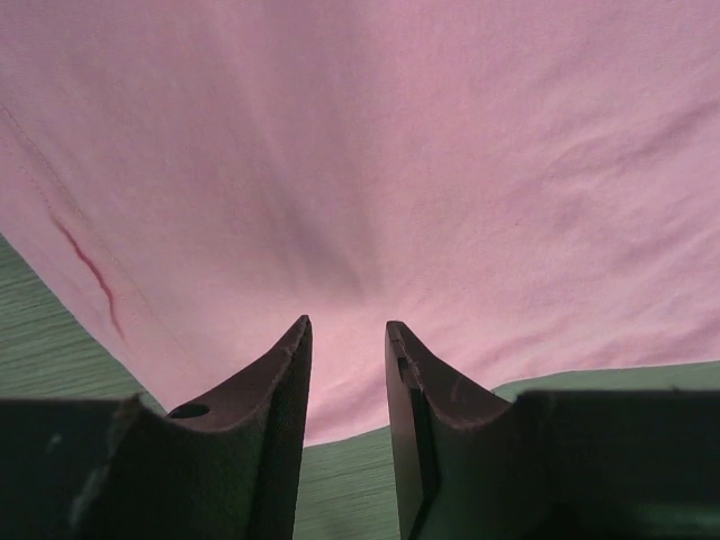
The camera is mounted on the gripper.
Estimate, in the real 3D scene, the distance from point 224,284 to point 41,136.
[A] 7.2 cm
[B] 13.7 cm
[A]
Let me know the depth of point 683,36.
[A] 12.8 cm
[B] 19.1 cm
[A]
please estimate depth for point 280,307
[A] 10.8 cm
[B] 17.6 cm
[B]
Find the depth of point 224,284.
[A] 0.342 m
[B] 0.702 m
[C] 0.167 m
[C]
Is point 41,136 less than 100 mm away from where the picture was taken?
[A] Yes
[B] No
[B]
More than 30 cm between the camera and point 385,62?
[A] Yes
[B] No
[B]
